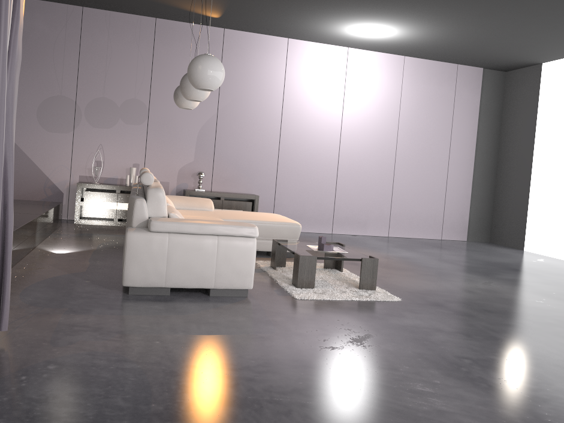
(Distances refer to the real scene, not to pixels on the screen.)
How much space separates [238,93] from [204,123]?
69cm

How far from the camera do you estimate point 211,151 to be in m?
7.96

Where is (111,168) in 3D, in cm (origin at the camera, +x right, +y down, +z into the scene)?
(-245, -62, 762)

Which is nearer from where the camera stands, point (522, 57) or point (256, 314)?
point (256, 314)

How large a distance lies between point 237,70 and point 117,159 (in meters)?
2.21

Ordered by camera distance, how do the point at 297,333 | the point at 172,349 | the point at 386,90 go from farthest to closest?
the point at 386,90
the point at 297,333
the point at 172,349

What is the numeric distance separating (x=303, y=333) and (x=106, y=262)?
2357mm

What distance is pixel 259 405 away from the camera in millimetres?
2188

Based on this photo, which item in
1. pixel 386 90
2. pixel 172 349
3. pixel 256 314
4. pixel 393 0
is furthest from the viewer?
pixel 386 90

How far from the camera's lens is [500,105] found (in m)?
9.20

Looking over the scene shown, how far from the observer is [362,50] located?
27.7 ft

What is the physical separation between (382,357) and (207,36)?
20.2 ft

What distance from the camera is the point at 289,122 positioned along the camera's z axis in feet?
27.0

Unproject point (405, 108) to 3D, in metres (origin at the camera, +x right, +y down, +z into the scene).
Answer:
(2.04, -1.70, 8.72)

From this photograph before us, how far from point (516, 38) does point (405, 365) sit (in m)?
5.88

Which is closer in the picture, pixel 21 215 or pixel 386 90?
pixel 21 215

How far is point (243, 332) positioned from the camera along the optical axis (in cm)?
312

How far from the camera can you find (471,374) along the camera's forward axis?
275cm

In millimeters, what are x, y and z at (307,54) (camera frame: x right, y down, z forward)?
(394, -2451, 8194)

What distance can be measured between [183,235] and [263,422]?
6.40 ft

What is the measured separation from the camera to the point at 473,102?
9037mm

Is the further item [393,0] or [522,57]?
[522,57]

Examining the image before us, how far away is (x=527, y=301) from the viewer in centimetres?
468
